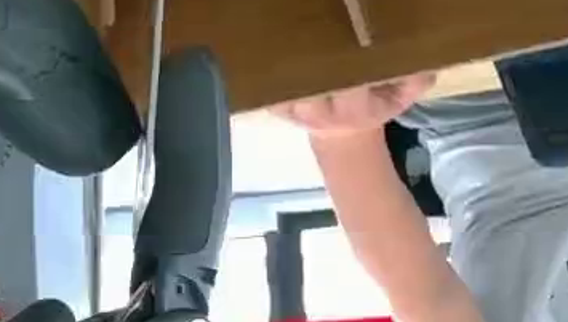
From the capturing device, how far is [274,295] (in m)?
3.774

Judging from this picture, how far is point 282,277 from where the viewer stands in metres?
3.808

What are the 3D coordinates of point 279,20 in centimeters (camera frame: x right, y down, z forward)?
(-0.3, -5.2, 26.4)

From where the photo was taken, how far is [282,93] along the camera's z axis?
25.4cm

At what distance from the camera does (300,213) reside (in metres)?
3.964

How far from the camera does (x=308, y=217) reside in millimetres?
3960

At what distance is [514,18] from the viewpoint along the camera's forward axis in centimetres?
24.1

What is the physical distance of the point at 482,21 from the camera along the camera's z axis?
0.243 meters

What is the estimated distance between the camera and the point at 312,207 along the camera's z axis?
3918mm

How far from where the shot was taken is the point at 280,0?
26.7 cm
